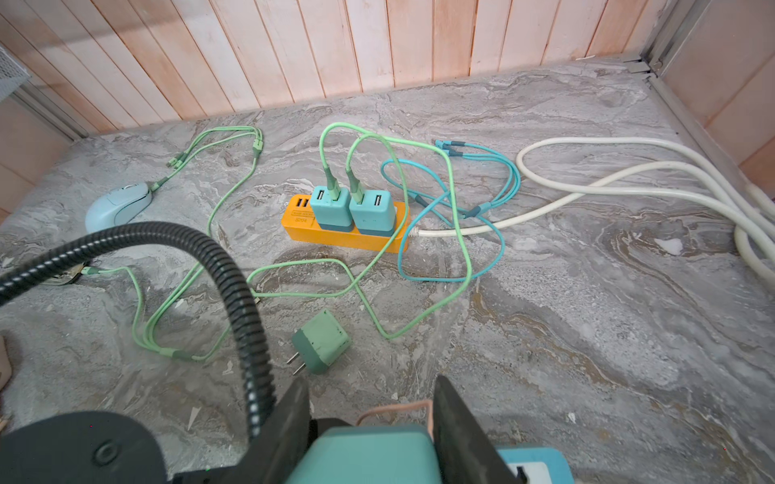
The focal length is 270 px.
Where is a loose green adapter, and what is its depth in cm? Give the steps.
Location: (322, 341)
Edge pixels: (300, 329), (330, 365)
Size in the image = sqrt((330 - 300)^2 + (365 - 329)^2) = 47 px
True size ≈ 4.4 cm
Depth = focal length * true size / size in the image = 270 * 4.4 / 47 = 25.3 cm
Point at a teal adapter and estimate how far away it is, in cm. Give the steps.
Location: (364, 457)
Edge pixels: (305, 454), (436, 454)
Size in the image = 436 - 305 = 131 px
True size ≈ 3.6 cm
Depth = focal length * true size / size in the image = 270 * 3.6 / 131 = 7.4 cm
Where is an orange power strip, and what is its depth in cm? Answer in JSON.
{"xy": [344, 238], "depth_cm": 32.7}
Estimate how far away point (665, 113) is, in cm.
36.0
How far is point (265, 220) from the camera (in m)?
0.394
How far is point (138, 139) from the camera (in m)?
0.585
